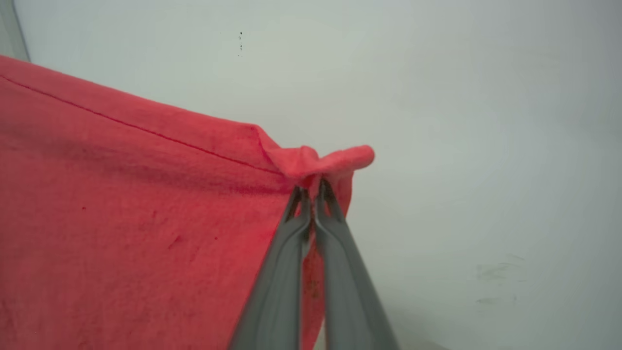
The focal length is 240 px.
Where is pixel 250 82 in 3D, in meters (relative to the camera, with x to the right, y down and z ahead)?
(-0.127, -0.192, 0.505)

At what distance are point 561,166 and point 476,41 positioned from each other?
0.914 ft

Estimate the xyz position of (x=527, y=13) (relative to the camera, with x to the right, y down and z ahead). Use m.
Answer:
(0.384, -0.280, 0.393)

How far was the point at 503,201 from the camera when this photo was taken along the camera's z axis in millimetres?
471

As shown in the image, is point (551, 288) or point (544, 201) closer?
point (544, 201)

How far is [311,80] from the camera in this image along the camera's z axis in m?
0.485

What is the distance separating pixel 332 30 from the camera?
460 millimetres

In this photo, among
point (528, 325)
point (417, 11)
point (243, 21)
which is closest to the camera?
point (417, 11)

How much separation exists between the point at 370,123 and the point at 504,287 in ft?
1.652

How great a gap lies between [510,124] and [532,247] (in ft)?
0.920

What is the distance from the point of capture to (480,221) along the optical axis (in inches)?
19.62

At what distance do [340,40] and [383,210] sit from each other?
374 mm

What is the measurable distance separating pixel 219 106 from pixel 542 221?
71.3 cm

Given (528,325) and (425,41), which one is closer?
(425,41)

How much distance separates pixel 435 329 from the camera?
638 millimetres

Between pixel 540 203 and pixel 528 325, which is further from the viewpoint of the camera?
pixel 528 325

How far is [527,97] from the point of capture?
0.402m

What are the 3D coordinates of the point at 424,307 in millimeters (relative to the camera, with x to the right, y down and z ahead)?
(306, 359, 621)

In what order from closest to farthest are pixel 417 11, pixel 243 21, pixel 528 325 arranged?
1. pixel 417 11
2. pixel 243 21
3. pixel 528 325

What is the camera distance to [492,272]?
21.04 inches

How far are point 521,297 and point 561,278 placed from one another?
0.093 meters

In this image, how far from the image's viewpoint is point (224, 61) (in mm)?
507

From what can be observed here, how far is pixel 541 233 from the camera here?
47.2cm
